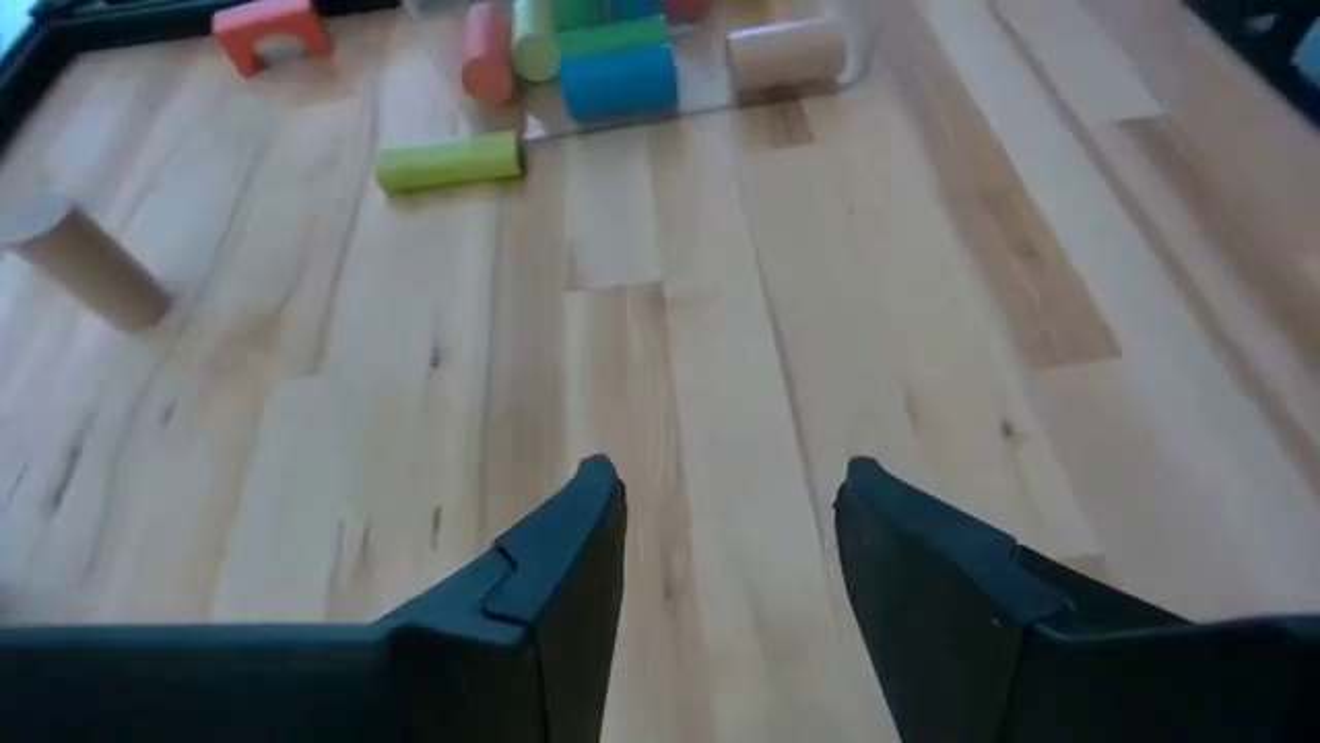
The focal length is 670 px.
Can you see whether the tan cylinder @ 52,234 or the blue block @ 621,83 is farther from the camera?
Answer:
That's the blue block.
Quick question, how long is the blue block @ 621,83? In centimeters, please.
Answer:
I make the blue block @ 621,83 about 6.0 centimeters.
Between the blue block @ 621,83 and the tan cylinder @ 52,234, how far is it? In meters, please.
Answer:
That's roughly 0.264 meters.
